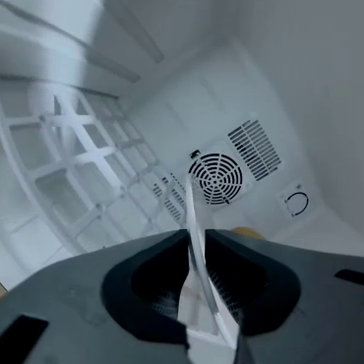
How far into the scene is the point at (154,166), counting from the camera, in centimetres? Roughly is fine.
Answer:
19 centimeters
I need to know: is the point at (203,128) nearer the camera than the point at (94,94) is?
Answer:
no
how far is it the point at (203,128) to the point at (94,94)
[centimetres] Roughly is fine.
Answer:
14 centimeters
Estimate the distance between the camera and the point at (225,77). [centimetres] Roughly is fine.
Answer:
15 centimeters
